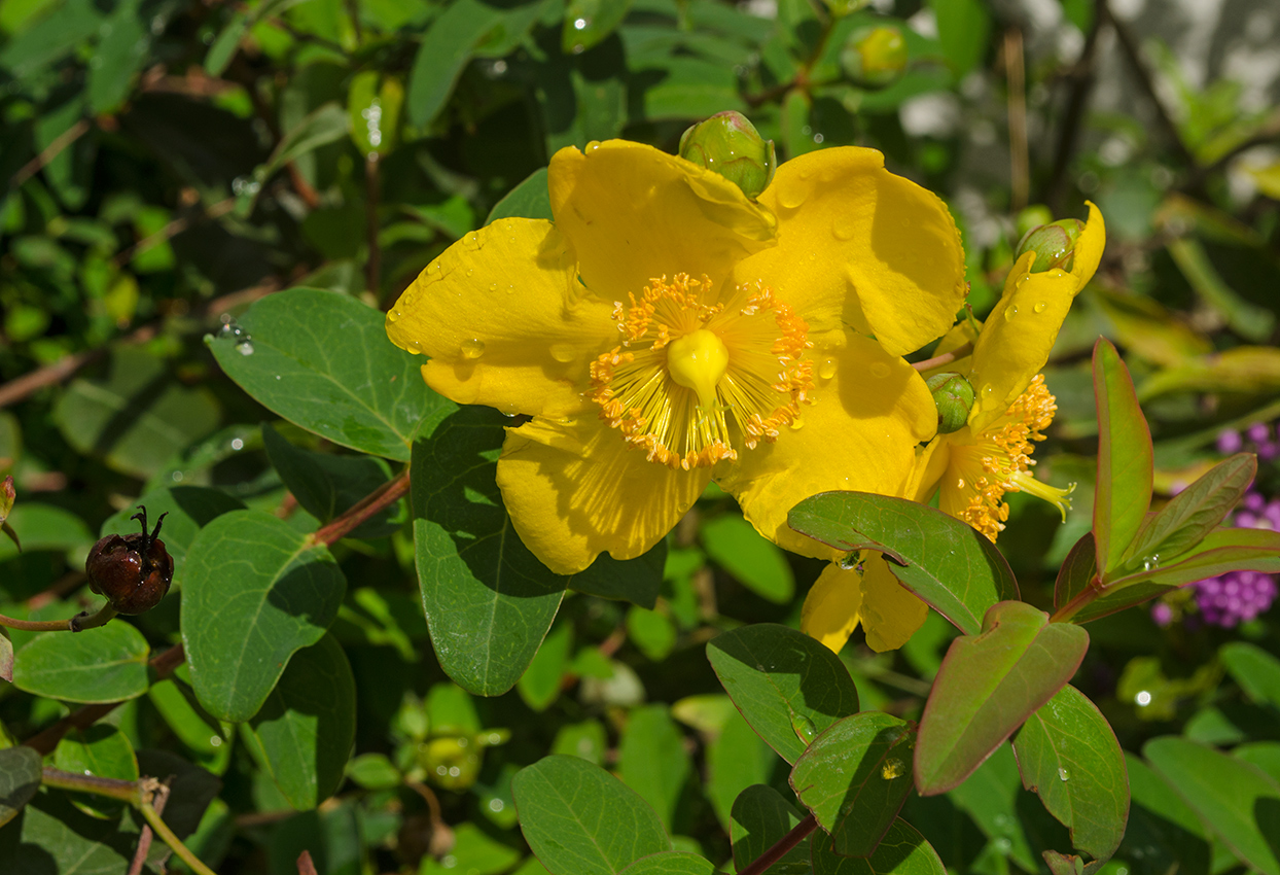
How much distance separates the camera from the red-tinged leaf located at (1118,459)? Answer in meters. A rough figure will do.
0.13 meters

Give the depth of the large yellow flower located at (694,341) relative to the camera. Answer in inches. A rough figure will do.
6 inches

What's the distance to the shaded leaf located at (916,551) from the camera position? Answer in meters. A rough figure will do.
0.13 meters

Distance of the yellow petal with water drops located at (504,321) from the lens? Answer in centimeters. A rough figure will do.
14 centimeters

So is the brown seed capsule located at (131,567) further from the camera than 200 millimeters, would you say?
No

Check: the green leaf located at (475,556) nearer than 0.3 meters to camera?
Yes

